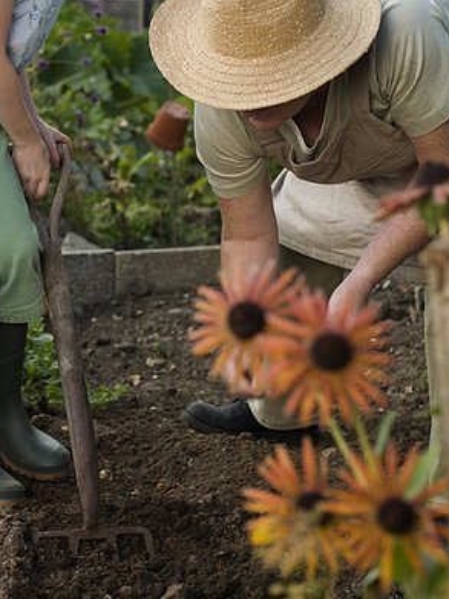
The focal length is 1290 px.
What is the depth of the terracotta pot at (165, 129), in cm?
427.0
